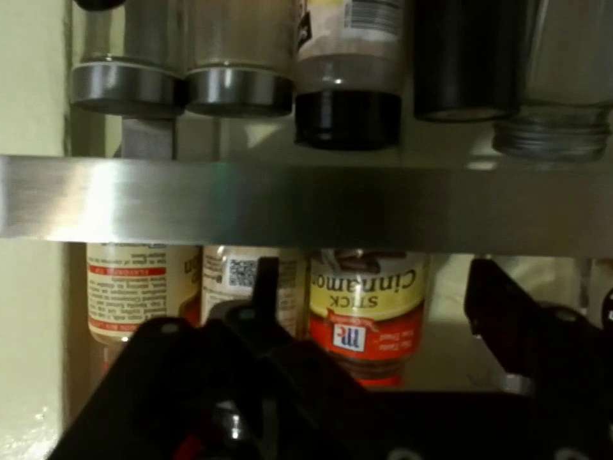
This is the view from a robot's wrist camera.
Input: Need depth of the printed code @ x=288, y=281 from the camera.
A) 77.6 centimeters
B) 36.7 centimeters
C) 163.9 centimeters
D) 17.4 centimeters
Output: D
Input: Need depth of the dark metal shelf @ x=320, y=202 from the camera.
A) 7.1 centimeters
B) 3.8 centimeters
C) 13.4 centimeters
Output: C
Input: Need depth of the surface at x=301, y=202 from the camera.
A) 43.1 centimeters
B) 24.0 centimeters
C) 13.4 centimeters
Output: C
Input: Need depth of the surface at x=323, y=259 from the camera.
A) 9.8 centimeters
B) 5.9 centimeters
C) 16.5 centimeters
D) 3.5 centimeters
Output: C
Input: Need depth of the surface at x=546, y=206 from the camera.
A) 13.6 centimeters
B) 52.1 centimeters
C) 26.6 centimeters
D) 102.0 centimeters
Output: A
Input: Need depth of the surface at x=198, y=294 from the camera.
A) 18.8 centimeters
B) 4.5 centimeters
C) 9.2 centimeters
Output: A
